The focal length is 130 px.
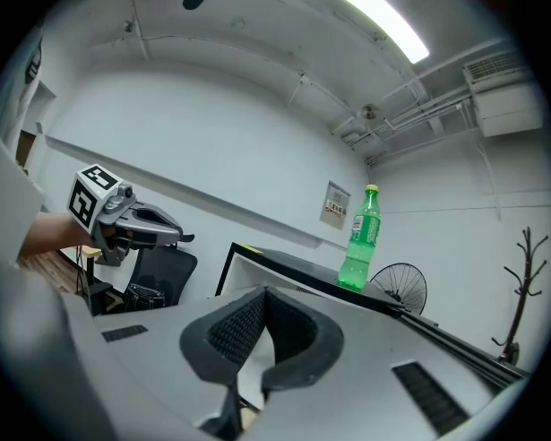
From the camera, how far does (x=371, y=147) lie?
1.68m

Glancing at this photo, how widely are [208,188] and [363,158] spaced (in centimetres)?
236.2

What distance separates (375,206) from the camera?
26.6 cm

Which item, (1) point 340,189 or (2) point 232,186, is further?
(1) point 340,189

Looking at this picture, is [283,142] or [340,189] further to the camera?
[340,189]

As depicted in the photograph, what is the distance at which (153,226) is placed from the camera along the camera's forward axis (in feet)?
0.52

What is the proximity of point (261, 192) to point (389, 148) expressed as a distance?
79.25 inches

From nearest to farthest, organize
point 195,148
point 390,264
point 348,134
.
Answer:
point 195,148, point 390,264, point 348,134

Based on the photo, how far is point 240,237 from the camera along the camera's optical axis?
136.1 centimetres

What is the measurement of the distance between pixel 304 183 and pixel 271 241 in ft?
2.48

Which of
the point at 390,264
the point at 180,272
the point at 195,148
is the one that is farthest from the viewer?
the point at 390,264

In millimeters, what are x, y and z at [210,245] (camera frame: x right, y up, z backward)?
(-643, -246, -1241)

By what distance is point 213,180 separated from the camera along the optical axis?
114.4cm

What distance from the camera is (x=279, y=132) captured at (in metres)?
1.39

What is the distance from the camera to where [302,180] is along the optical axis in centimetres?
148.2

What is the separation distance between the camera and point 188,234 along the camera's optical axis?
115.3 cm

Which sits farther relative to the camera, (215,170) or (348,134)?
(348,134)

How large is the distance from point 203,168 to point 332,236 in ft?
5.35

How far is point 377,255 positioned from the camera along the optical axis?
1.53m

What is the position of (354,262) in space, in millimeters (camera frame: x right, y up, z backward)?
(169, -89, -262)

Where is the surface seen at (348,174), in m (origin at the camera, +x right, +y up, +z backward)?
(1.068, 0.663, -1.776)

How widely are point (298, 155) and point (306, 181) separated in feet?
1.05

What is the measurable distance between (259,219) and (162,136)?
1.32 metres
